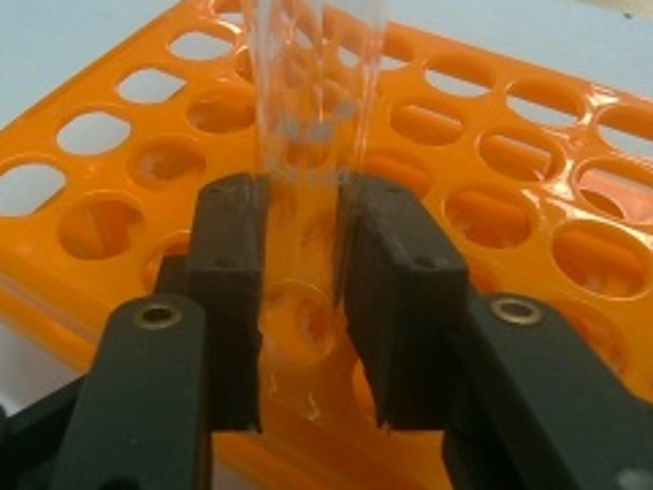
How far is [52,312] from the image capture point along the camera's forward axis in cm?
11.4

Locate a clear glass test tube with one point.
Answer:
(318, 69)

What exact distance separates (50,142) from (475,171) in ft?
0.324

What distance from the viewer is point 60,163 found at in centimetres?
12.8

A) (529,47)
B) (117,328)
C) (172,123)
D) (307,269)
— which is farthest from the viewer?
(529,47)

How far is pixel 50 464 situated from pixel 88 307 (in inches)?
1.90

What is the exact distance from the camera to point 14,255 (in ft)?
0.368

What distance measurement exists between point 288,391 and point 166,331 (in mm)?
28

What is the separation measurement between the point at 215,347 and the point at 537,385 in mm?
38

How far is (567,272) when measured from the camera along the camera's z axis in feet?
0.410

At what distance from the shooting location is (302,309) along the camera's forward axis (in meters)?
0.091

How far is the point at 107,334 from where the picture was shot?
67 mm

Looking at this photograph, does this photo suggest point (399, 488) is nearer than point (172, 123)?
Yes

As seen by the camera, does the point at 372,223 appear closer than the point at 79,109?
Yes

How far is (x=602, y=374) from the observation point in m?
0.066

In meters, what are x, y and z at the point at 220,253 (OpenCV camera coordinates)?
(-0.014, 0.001, 0.078)

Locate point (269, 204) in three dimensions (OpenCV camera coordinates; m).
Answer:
(-0.008, -0.006, 0.084)

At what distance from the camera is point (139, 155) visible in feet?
0.436
